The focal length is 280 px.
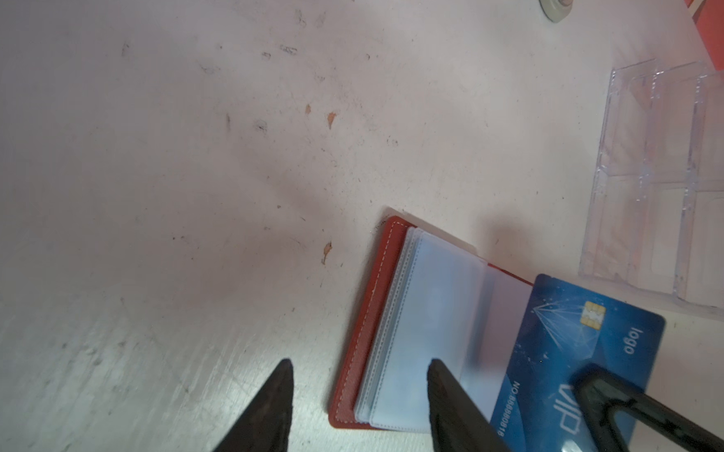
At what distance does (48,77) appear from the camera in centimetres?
9.5

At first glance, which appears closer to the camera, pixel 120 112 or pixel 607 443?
pixel 120 112

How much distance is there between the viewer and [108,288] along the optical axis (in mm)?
103

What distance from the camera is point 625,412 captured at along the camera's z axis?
0.128m

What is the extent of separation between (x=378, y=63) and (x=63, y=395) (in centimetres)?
19.0

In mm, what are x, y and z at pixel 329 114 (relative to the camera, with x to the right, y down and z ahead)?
(-17, -54, 141)

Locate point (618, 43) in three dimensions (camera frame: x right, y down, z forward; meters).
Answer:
(0.262, -0.175, 0.282)

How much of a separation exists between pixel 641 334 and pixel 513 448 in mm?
82

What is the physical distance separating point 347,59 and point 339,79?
0.012 metres

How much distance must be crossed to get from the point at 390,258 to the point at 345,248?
0.025 metres

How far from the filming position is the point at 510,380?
0.511ft

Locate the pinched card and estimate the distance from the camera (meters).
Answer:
(562, 353), 0.145 meters

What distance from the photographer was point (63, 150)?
0.096 metres

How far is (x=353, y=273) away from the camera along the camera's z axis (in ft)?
0.485

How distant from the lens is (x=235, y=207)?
0.122 metres

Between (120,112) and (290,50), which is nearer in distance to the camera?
(120,112)

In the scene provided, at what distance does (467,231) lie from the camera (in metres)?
0.185

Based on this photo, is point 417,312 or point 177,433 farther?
point 417,312
